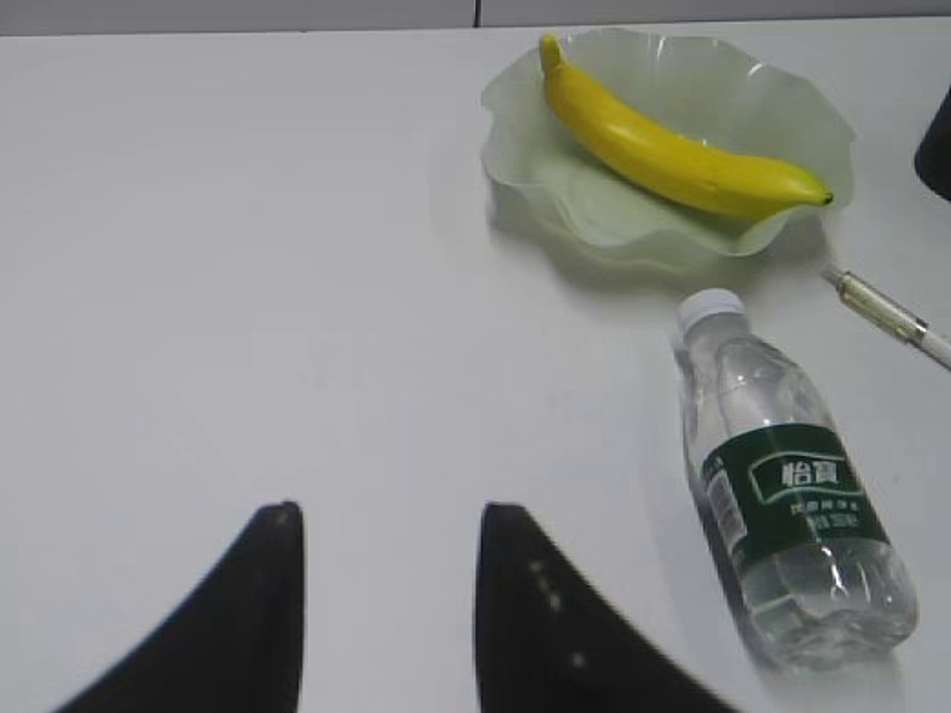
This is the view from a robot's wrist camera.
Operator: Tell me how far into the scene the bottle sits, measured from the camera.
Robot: 32.0 cm.
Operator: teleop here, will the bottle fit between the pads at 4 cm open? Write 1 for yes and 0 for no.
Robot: 0
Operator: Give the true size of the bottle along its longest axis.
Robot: 17.5 cm.
